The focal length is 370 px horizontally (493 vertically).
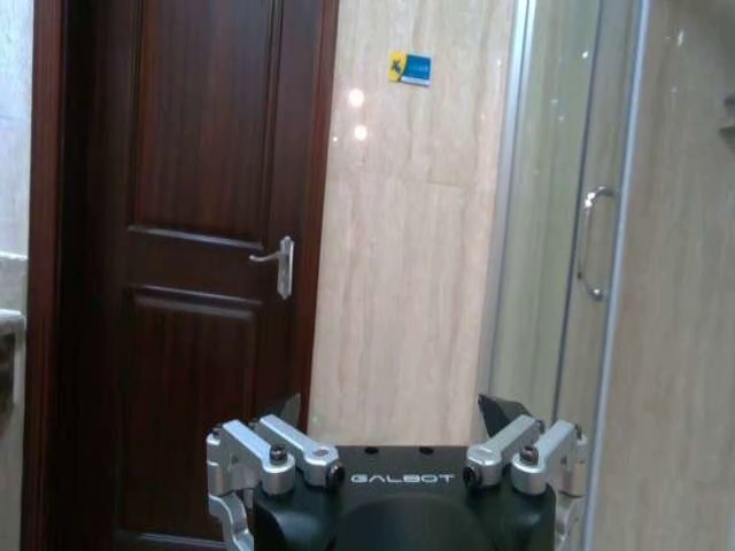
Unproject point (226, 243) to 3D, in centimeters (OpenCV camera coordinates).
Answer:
(-47.2, -9.0, 123.6)

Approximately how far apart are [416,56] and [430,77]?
2.45 inches

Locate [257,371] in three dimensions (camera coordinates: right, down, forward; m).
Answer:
(-0.378, 0.229, 1.261)

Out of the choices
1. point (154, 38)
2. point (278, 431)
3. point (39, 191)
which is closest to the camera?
point (278, 431)

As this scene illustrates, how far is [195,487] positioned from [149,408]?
255 millimetres

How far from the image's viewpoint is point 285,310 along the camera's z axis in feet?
4.11

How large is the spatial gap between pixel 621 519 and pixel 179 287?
157.0cm

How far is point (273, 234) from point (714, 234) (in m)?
1.43

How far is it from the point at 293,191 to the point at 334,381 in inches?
18.93

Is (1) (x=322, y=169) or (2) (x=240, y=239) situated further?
(2) (x=240, y=239)

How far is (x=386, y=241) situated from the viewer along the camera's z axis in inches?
45.58

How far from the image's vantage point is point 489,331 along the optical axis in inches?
45.34

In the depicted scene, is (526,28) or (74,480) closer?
(526,28)

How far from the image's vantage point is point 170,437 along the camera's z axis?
1.27 m

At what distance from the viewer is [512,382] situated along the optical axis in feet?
3.88

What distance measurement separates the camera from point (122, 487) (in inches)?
49.87

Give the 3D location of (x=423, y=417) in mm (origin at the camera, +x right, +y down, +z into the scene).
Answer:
(166, 323, 1185)

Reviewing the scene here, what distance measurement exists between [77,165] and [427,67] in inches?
43.16

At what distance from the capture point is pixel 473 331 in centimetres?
117.9

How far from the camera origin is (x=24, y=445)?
3.706 ft

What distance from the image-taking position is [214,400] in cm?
126.4

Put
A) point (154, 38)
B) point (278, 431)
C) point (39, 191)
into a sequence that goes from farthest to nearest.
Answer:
point (154, 38) > point (39, 191) > point (278, 431)
